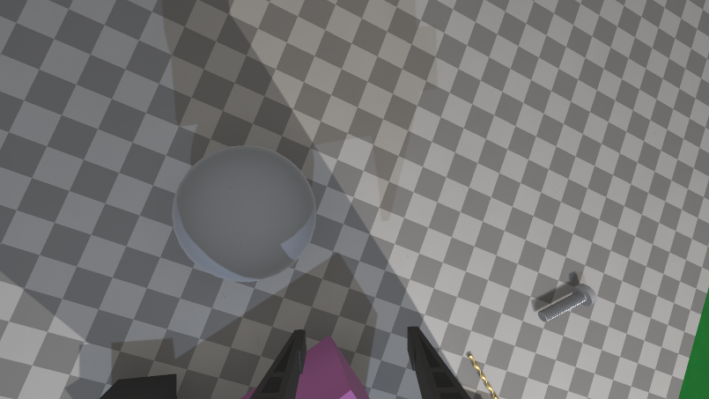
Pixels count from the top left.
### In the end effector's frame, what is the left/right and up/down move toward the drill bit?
right 9 cm, down 8 cm

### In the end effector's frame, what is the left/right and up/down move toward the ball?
left 4 cm, up 6 cm

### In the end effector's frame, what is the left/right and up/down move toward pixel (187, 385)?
left 10 cm, down 5 cm

